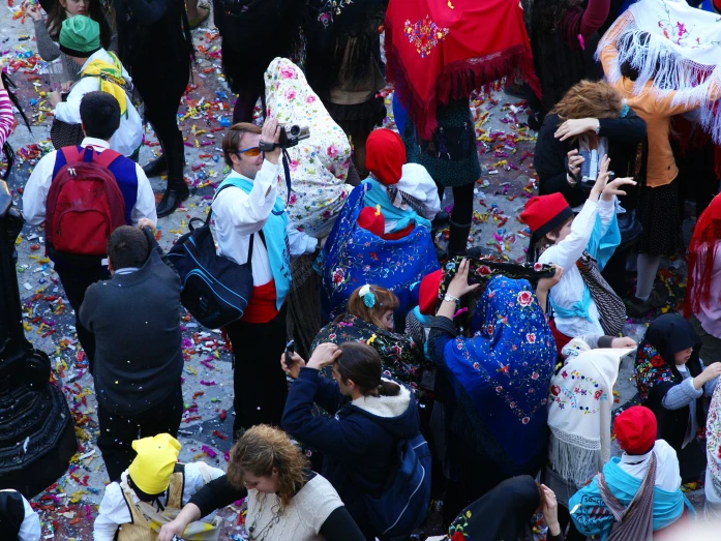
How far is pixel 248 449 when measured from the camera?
26.6 feet

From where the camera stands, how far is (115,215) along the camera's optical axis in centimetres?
1105

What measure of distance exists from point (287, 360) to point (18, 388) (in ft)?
8.27

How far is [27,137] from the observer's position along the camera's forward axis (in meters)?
17.5

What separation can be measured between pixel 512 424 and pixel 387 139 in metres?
2.55

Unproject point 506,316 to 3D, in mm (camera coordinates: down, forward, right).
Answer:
(206, 9372, 659)

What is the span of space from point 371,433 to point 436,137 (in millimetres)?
5404

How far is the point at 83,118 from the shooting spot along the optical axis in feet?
37.1

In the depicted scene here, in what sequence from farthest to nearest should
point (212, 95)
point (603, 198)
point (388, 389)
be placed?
1. point (212, 95)
2. point (603, 198)
3. point (388, 389)

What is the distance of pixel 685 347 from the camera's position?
10535mm

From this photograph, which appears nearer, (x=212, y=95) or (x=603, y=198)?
(x=603, y=198)

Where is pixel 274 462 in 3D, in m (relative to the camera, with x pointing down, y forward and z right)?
(0.75, 8.05, -0.33)

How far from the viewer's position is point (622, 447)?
348 inches

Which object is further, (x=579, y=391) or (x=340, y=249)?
(x=340, y=249)

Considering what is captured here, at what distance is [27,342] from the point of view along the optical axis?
11.4 m

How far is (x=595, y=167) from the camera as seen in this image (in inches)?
488

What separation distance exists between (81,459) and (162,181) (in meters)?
5.15

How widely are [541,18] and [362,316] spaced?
592 cm

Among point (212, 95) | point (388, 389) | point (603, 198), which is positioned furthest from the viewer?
point (212, 95)

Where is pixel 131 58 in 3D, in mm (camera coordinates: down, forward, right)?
(-1467, 14325, -1582)

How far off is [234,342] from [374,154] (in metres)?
1.33

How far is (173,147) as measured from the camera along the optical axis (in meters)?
15.4

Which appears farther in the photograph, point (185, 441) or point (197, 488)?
point (185, 441)
